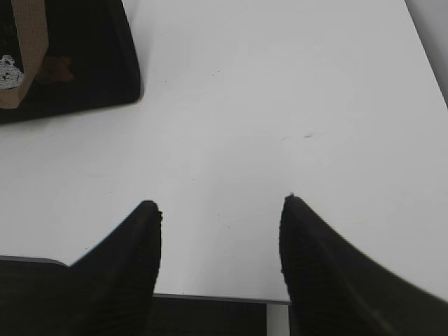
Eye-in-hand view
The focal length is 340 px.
Query: 500 mm forward along the gripper axis — would that still leave it short of the black bag at (66, 63)? Format: JSON
Result: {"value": false}
Query: Looking at the gripper, is the black bag at (66, 63) off to its left or its right? Format: JSON
Result: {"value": "left"}
Query: How much up-down offset separates the black bag at (66, 63) from the TCP's approach line in the tool frame, in millimetres? Format: JSON Use signs: + is up.
Result: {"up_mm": 13}
